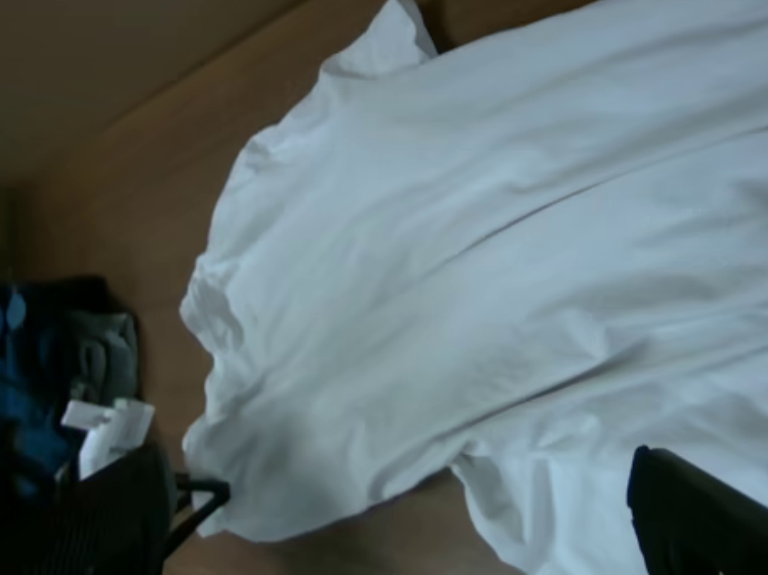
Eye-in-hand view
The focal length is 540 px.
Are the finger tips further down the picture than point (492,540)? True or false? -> False
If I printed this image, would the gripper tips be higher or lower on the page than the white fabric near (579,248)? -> Lower
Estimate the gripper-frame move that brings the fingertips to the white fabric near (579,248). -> 0.094 meters right, 0.046 meters down, 0.219 meters forward
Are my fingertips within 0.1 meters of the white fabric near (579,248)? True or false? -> False
